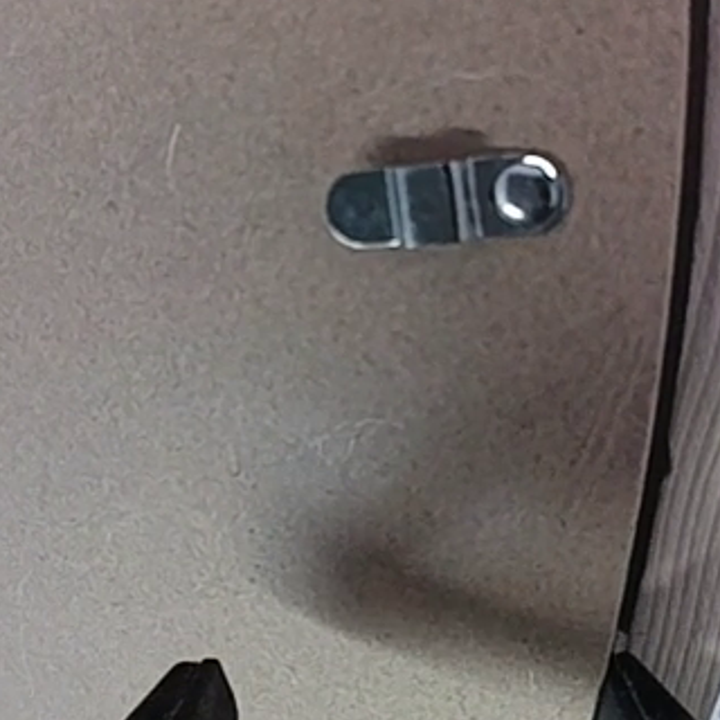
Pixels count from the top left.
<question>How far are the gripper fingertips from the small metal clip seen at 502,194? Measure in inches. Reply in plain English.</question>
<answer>Estimated at 3 inches.</answer>
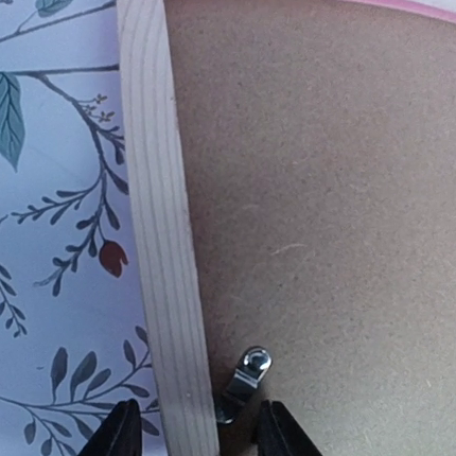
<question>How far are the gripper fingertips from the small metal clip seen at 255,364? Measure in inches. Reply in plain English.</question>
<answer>Estimated at 1 inch.</answer>
